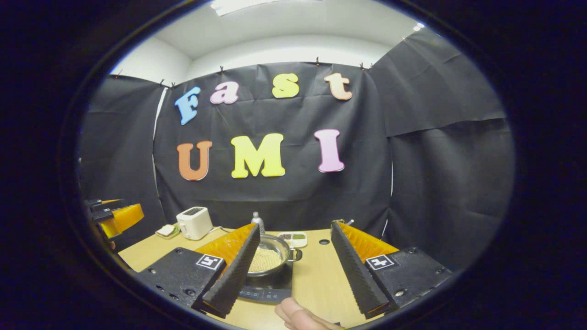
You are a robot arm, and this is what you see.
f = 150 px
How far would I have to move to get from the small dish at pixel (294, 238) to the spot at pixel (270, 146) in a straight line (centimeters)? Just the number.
63.1

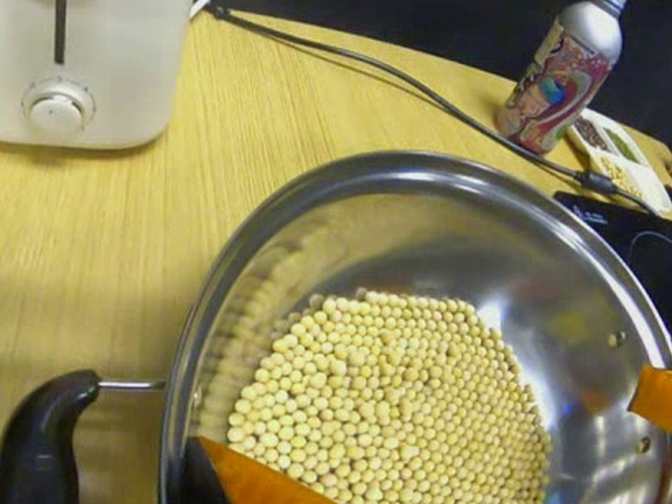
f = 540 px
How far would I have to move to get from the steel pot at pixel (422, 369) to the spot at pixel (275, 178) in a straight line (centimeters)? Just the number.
13.8

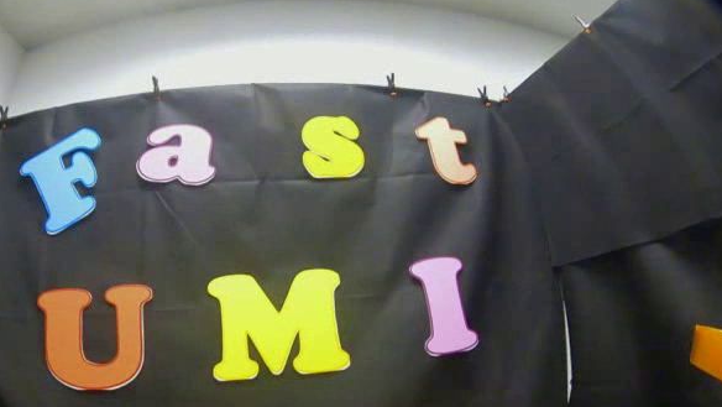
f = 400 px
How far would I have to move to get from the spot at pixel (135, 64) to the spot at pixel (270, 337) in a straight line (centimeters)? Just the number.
134.9

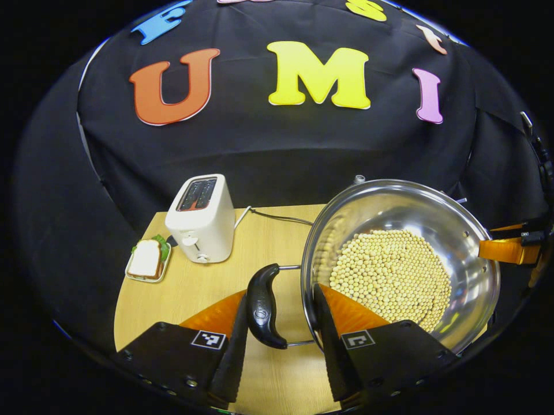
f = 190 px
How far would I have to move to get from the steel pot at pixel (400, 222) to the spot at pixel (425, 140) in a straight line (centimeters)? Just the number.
63.8

